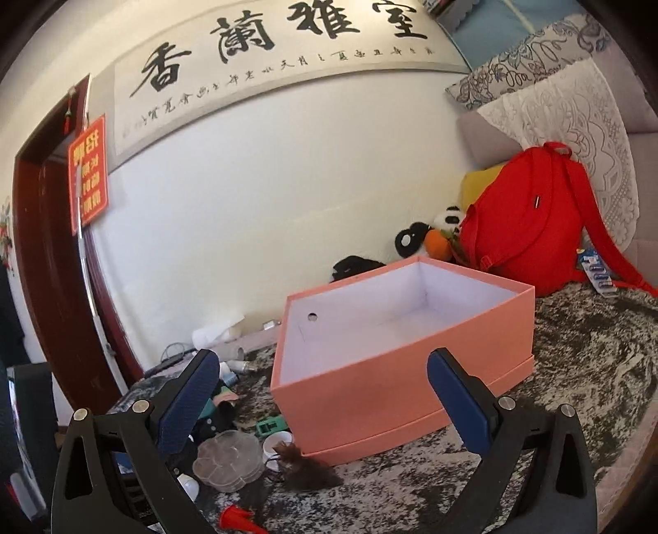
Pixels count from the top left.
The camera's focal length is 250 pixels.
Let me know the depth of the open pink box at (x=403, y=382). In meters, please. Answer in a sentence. The open pink box at (x=403, y=382) sits about 0.213 m away.
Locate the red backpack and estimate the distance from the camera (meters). (x=530, y=229), 0.412 m
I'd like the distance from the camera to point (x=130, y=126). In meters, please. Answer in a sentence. It's roughly 0.663 m from the lens.
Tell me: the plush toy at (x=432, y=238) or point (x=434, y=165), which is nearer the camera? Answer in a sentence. The plush toy at (x=432, y=238) is nearer the lens.
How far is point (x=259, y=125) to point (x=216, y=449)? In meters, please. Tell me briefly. About 0.912 m apart.
